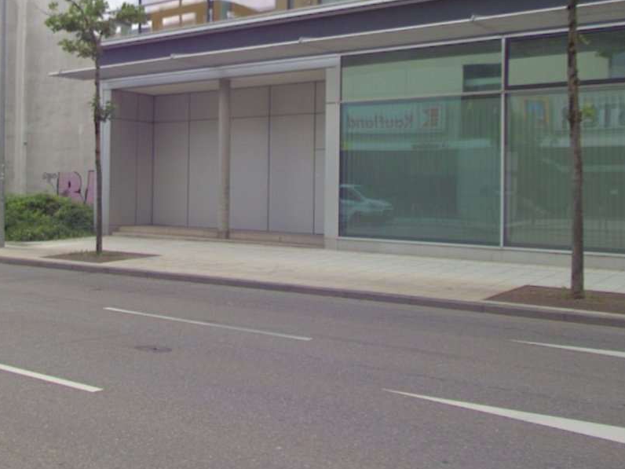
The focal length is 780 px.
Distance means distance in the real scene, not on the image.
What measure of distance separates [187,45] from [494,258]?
9515 mm

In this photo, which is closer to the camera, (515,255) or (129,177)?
(515,255)

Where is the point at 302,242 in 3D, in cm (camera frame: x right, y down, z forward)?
(-27, 16, 1852)

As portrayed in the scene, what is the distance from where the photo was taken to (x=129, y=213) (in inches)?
895

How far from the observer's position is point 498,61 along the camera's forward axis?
637 inches

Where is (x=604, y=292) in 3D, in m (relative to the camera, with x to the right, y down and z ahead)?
(3.76, 0.71, 11.41)

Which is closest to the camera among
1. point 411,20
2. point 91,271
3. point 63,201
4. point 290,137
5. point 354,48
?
point 91,271

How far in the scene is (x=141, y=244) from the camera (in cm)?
1803

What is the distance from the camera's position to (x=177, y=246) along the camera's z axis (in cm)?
1753

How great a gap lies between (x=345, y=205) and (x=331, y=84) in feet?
12.1

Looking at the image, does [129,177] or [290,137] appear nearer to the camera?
[290,137]

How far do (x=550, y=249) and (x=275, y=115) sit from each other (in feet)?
26.6

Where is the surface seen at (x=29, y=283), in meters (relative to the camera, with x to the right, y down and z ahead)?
(-4.37, 0.77, 11.68)

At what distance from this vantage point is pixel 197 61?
19781mm

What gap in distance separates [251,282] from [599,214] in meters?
6.73

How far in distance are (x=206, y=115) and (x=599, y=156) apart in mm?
10707

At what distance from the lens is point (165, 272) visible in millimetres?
13775

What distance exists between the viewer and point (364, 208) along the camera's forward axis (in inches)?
703

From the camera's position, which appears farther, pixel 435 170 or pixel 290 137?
pixel 290 137

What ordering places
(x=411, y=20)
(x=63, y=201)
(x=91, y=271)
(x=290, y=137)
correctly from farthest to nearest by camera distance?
(x=63, y=201) > (x=290, y=137) > (x=411, y=20) > (x=91, y=271)

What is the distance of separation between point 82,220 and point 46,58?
28.3ft

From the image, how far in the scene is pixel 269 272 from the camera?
13302 mm

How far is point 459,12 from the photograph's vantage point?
16440mm
